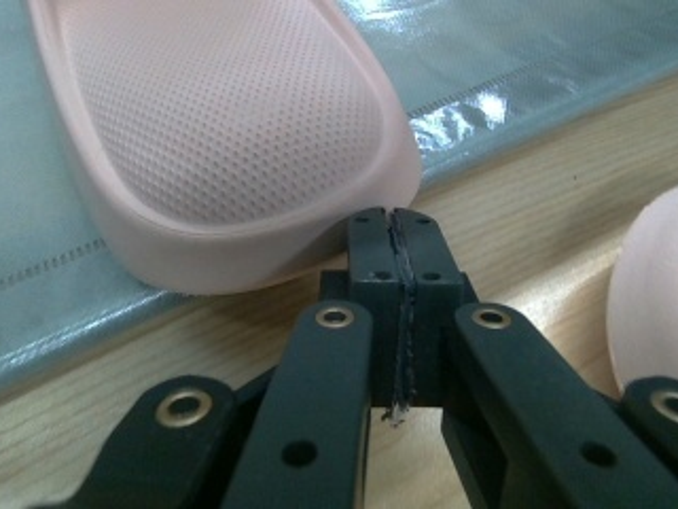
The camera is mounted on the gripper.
<question>If I'm looking through this camera, how far away is the slipper near (229,138)?
(A) 11.0 cm (B) 20.6 cm</question>
<answer>(A) 11.0 cm</answer>
<question>Distance of the spot at pixel (490,236) from the lens?
(A) 4.8 cm (B) 8.2 cm (C) 23.7 cm (D) 13.9 cm</question>
<answer>(D) 13.9 cm</answer>
<question>Range to the spot at pixel (200,340)?
(A) 6.2 cm (B) 12.2 cm</question>
<answer>(B) 12.2 cm</answer>
<question>the spot at pixel (585,278) further than 6 cm from cam
(A) No (B) Yes</question>
<answer>(B) Yes</answer>
